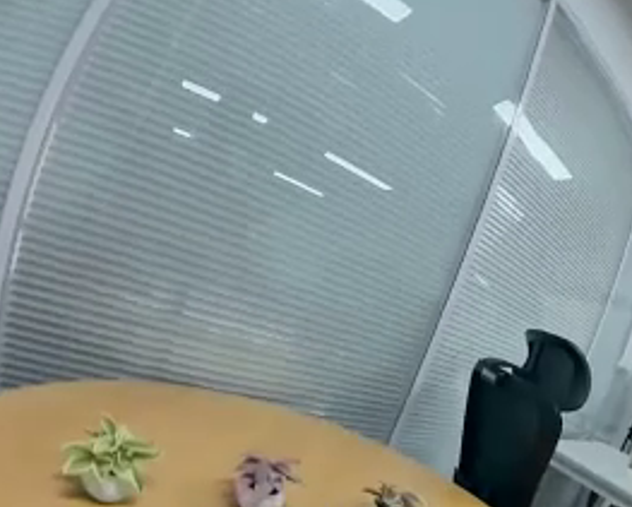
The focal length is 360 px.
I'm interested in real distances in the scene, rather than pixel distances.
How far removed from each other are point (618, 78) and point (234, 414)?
2049mm

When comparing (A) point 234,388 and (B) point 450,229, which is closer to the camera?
(A) point 234,388

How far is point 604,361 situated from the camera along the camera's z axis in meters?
1.538

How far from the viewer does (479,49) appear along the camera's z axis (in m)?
0.996

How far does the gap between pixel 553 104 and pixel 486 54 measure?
34.6 centimetres

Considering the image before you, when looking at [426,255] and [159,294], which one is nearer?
[159,294]

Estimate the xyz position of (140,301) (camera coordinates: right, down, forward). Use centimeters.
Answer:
(-36.4, 8.6, 72.2)

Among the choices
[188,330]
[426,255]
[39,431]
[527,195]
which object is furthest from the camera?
[527,195]

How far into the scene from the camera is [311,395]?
883mm

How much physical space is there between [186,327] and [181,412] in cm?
20.2

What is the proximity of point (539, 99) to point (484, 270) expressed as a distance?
0.626m

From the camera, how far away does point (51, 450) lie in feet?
1.174

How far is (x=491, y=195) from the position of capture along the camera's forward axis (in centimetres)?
103.7

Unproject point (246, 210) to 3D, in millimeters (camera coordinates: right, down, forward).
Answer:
(-148, -94, 792)

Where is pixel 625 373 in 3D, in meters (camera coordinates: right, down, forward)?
(1.956, 0.646, 1.708)

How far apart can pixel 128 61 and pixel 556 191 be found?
4.302 feet

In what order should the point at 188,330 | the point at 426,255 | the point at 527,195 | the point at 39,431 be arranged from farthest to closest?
the point at 527,195
the point at 426,255
the point at 188,330
the point at 39,431

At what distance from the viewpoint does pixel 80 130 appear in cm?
64.9

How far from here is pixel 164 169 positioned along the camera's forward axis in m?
0.720

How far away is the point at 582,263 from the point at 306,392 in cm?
126.3

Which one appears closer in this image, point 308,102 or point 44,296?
point 44,296

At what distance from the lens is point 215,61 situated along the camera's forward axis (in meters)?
0.738

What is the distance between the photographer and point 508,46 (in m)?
1.039
